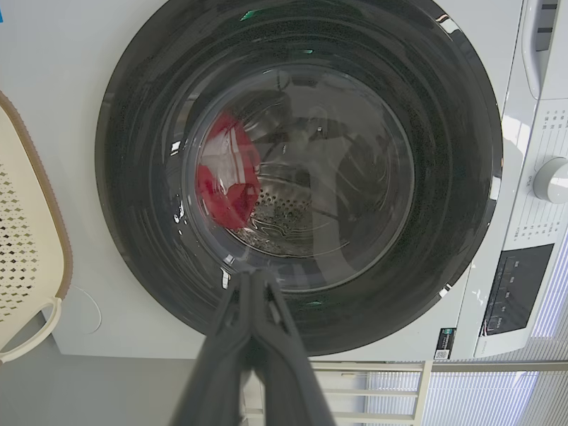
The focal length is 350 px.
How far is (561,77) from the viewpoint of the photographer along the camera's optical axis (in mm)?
365

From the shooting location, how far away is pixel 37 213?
0.420 metres

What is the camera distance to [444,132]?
0.367 meters

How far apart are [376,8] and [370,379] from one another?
144.1 cm

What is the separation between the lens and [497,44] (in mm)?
338

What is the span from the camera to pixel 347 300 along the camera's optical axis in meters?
0.464

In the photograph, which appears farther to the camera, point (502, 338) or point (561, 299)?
point (561, 299)

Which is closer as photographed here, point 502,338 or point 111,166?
point 111,166

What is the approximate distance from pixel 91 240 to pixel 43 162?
12.0 cm

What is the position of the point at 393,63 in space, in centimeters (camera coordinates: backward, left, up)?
(-35.0, -11.0, 15.0)

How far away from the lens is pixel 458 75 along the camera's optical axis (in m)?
0.330

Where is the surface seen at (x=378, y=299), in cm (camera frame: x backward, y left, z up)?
(-45.4, -12.3, -11.4)

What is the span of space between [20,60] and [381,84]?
405 mm

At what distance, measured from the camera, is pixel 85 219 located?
44.7 cm

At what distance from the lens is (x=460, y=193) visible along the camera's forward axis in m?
0.388

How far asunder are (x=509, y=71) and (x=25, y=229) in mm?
591

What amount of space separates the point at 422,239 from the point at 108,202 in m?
0.381

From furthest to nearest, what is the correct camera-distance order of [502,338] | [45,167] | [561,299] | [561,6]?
1. [561,299]
2. [502,338]
3. [45,167]
4. [561,6]

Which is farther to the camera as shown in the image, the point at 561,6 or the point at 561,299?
the point at 561,299

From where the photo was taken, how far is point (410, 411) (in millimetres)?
1498

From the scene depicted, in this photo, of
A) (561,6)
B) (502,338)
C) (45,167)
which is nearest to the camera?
(561,6)

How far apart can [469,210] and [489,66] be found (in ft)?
0.489

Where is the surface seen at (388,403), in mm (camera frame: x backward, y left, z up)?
(-1475, -451, -821)
